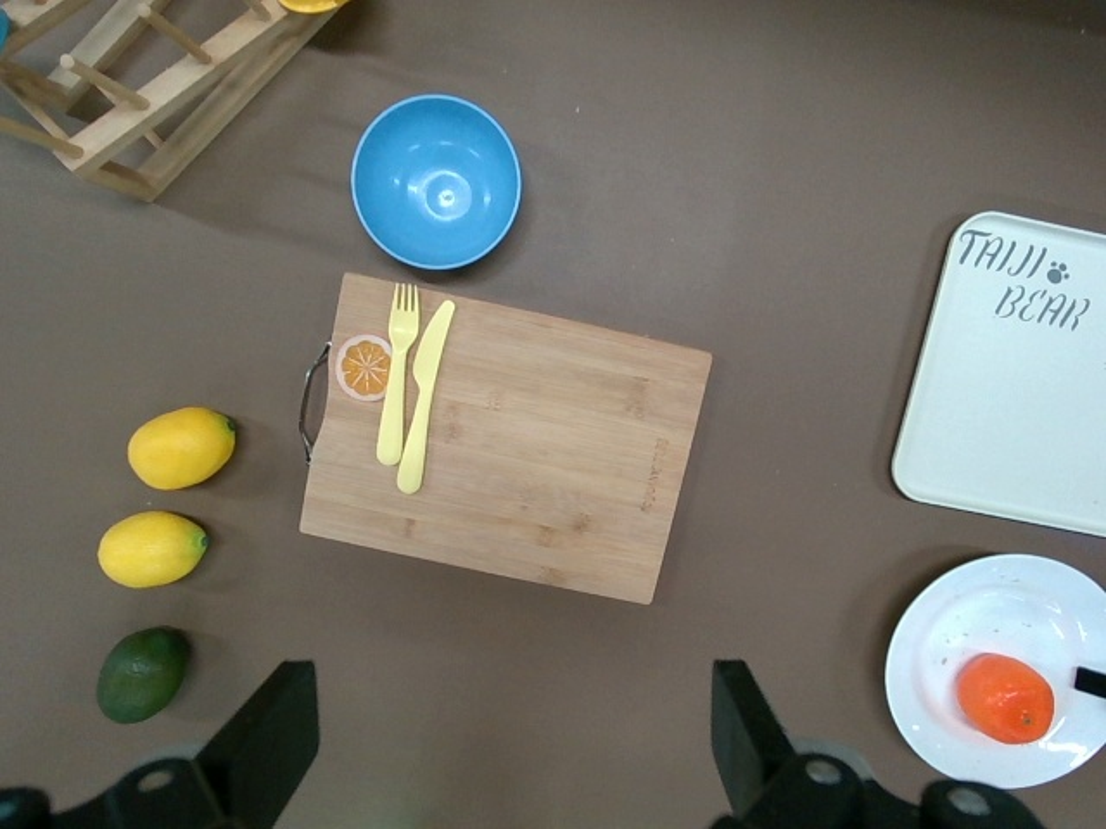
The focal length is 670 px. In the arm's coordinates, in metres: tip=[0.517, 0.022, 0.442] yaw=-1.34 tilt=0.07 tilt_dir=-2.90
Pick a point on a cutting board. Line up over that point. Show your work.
Cutting board: pixel (562, 418)
Going straight down, the gripper lands at: (546, 412)
Offset right in the picture ≈ 0.014 m
Offset up in the picture ≈ -0.006 m
Picture right, in the arm's axes = (cos(yaw), sin(yaw)) = (cos(-1.34), sin(-1.34)) = (0.229, -0.973)
Picture up, in the arm's axes = (-sin(yaw), cos(yaw)) = (0.973, 0.229)
Move = offset right · picture right + offset up · picture up = 0.014 · (0.229, -0.973) + (-0.006) · (0.973, 0.229) = (-0.003, -0.015) m
New position = tip + move = (0.517, 0.022) + (-0.003, -0.015) = (0.514, 0.007) m
Length of the move = √((-0.003)² + (-0.015)²) = 0.015 m
Already lined up (within 0.02 m)? 0.015 < 0.02, so yes
